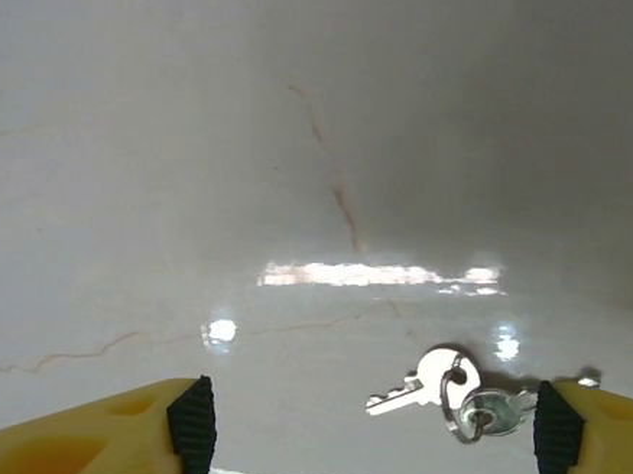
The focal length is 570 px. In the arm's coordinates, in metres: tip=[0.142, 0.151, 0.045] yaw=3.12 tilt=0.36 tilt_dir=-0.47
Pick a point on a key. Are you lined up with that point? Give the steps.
Key: pixel (445, 386)
Where the gripper would land: (424, 315)
Error right in the picture ≈ 0.005 m
Error up in the picture ≈ -0.016 m
Picture right, in the arm's axes = (cos(yaw), sin(yaw)) = (cos(3.12), sin(3.12)) = (-1.000, 0.022)
Picture up, in the arm's axes = (-sin(yaw), cos(yaw)) = (-0.022, -1.000)
Move = error right × picture right + error up × picture up = 0.005 × (-1.000, 0.022) + (-0.016) × (-0.022, -1.000) = (-0.005, 0.016) m
New position = tip + move = (0.142, 0.151) + (-0.005, 0.016) = (0.137, 0.167) m
Length of the move = √((-0.005)² + 0.016²) = 0.017 m
Lined up (within 0.02 m)? 0.017 < 0.02, so yes
